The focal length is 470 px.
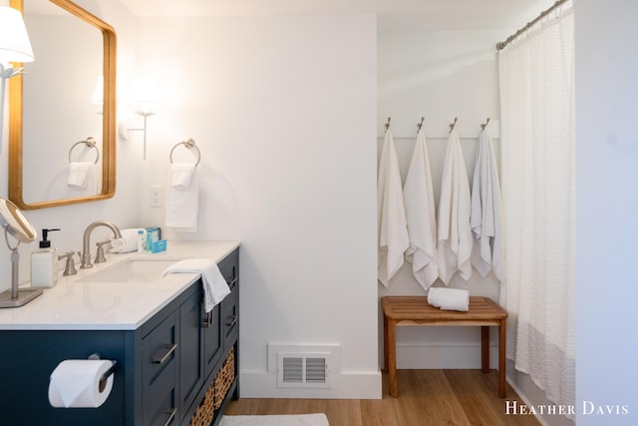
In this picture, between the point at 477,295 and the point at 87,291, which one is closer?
the point at 87,291

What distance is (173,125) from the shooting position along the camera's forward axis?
2744 mm

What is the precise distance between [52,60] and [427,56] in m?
2.18

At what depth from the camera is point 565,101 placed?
2133mm

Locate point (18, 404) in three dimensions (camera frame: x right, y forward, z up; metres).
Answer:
(-0.81, 1.26, -0.51)

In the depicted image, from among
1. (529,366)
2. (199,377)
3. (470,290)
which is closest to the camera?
(199,377)

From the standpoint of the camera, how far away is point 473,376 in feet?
9.84

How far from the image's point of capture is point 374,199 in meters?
2.72

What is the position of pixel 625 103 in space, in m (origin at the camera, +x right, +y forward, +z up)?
(0.98, 1.50, 0.35)

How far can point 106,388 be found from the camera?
118cm

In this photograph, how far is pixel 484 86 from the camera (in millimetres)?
3066

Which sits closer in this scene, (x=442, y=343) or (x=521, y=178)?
(x=521, y=178)

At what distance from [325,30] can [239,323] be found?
1.78 metres

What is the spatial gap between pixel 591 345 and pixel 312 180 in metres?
1.62

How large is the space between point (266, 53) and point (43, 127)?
4.29 ft

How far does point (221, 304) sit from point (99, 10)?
1558 mm

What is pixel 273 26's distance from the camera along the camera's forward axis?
2.71 metres

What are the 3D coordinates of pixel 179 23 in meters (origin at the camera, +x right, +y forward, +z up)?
(-0.81, 2.72, 1.10)

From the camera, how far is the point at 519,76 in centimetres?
267

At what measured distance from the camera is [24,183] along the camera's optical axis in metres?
1.75

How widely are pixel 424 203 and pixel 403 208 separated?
133mm

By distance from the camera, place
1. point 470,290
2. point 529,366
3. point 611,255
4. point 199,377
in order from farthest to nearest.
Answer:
point 470,290
point 529,366
point 199,377
point 611,255

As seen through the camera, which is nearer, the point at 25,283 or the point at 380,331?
the point at 25,283
